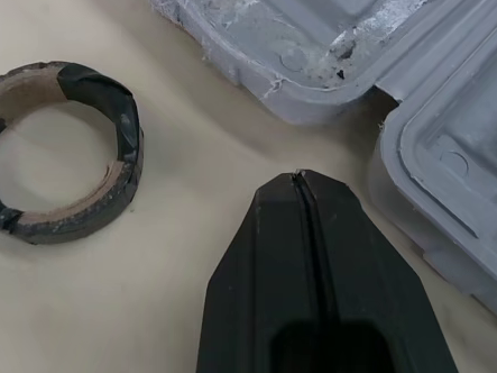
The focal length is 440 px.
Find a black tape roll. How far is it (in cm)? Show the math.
Location: (121, 130)
Opposite edges: (12, 235), (84, 65)
Apparent size = √((84 − 12)² + (235 − 65)²) = 185 px
Real size ≈ 4.4 cm
Distance = focal length × real size / apparent size = 440 × 4.4 / 185 = 10.5 cm
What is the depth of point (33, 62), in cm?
12.3
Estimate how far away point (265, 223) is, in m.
0.069
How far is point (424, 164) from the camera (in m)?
0.096
